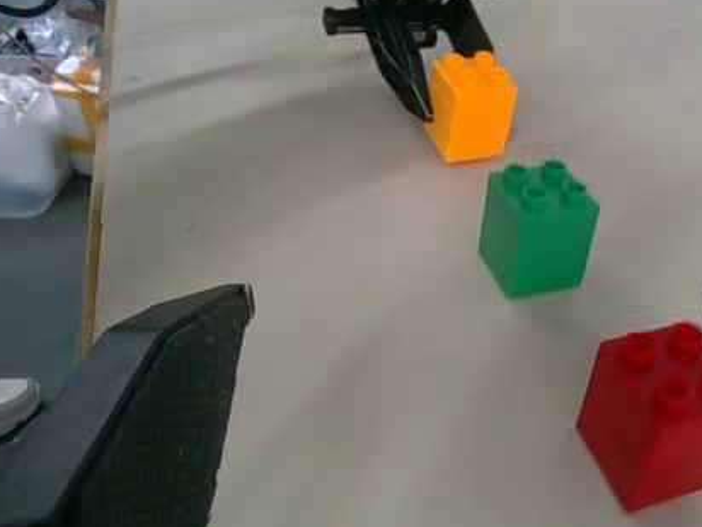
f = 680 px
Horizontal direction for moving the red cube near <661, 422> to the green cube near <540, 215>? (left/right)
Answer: Left.
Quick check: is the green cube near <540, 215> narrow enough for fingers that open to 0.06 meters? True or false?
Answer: True.
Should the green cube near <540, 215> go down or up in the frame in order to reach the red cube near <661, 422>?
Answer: Down.
